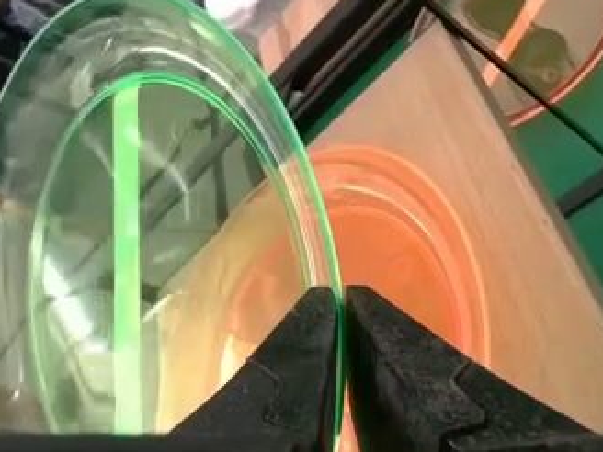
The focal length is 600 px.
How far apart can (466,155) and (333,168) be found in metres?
0.052

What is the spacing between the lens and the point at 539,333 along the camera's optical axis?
0.476 feet

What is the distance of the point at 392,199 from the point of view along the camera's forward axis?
0.633 feet

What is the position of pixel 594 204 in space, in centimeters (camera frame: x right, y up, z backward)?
(14.7, 1.1, -30.1)

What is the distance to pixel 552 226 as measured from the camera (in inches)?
6.05

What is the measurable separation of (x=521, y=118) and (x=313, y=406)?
0.320 meters

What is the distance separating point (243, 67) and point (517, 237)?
0.085 metres

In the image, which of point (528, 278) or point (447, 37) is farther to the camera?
point (447, 37)

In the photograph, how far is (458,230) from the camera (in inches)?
6.82

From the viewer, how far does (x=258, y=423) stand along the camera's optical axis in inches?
2.39

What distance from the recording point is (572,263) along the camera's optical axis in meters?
0.147

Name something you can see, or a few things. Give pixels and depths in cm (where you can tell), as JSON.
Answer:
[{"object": "green plate", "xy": [122, 232]}, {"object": "orange plate", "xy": [405, 241], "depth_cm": 18.4}]

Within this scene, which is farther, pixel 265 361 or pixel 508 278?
pixel 508 278

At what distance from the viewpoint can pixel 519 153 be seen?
17.3 cm

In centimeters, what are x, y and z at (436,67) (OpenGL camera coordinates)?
(4.6, 5.4, -20.3)

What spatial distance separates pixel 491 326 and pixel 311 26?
0.447 m

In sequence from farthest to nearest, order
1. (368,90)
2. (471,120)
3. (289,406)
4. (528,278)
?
1. (368,90)
2. (471,120)
3. (528,278)
4. (289,406)

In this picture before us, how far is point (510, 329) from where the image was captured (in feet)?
0.496
